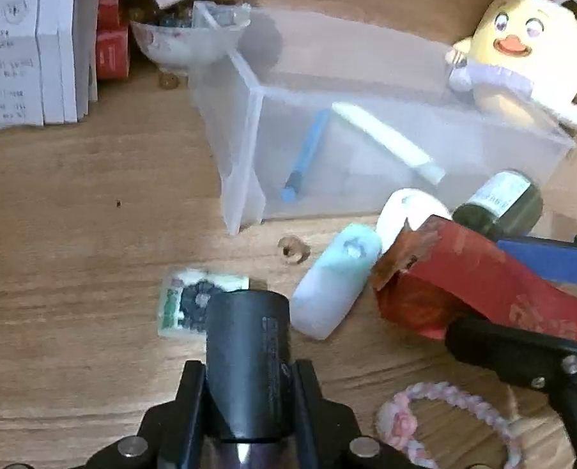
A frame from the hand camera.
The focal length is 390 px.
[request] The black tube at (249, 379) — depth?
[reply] 4.0 inches
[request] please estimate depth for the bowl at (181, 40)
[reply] 10.8 inches
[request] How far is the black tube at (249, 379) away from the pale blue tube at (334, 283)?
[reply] 3.0 inches
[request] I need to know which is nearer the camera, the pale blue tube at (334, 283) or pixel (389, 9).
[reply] the pale blue tube at (334, 283)
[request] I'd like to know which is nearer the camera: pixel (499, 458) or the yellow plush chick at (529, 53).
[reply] pixel (499, 458)
